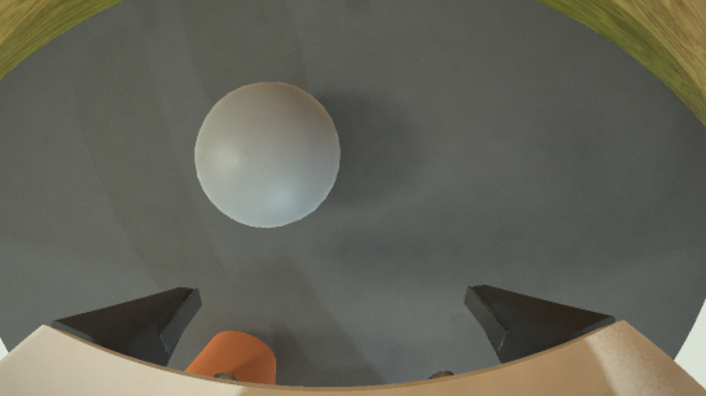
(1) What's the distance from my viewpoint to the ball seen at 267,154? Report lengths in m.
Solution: Close to 0.075 m.
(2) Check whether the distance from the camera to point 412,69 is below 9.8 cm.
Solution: Nope.
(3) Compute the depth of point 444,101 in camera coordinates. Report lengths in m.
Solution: That's 0.128 m.
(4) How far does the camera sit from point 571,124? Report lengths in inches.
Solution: Roughly 5.3 in.
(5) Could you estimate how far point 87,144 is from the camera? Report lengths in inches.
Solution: Depth: 4.6 in.
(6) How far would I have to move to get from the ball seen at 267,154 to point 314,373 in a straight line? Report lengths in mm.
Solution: Around 161 mm, point to point.
